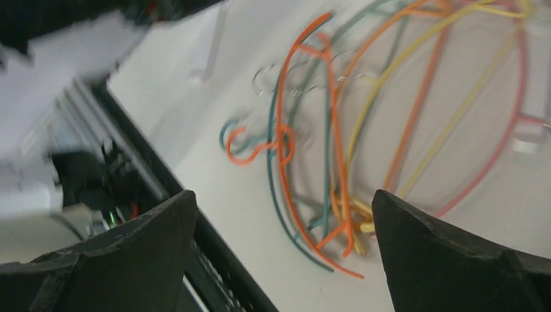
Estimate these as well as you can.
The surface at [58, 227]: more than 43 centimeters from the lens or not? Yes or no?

yes

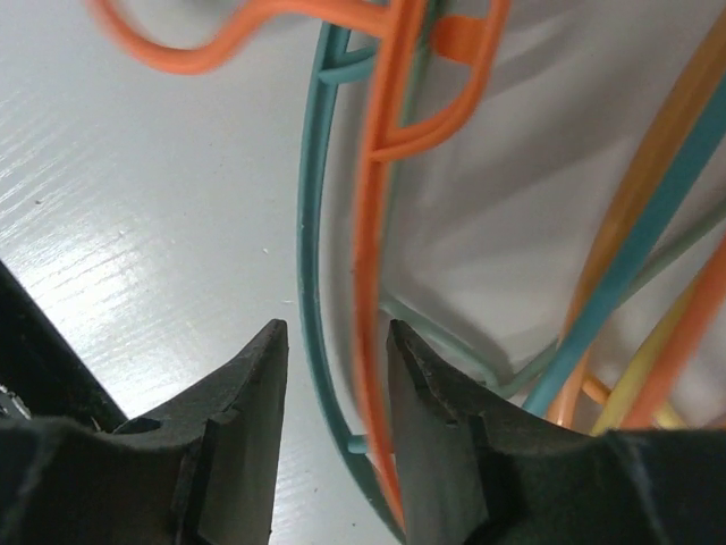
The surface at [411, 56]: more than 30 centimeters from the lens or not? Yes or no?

no

